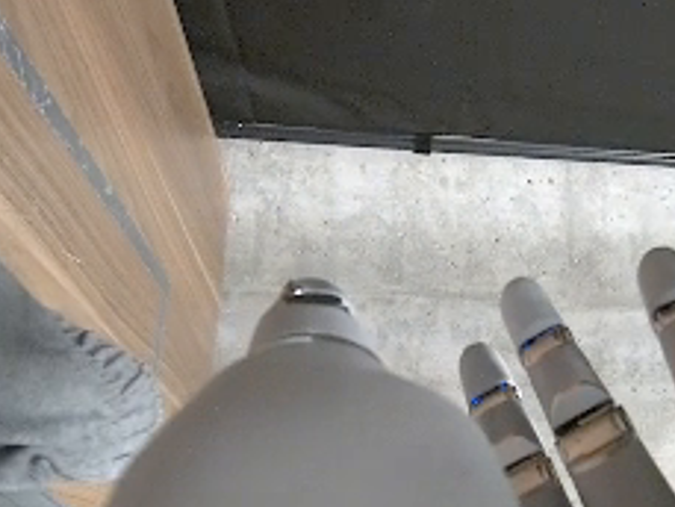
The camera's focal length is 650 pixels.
In camera coordinates, the spot at pixel x=555, y=254 has a depth of 0.910 m.
The extra depth of the spot at pixel x=422, y=154 over the spot at pixel x=57, y=287 is 0.420 m.
Relative to the camera, the spot at pixel x=387, y=237 sits at a depth of 0.927 m.
The camera depth at the spot at pixel x=358, y=86 is 0.820 m.
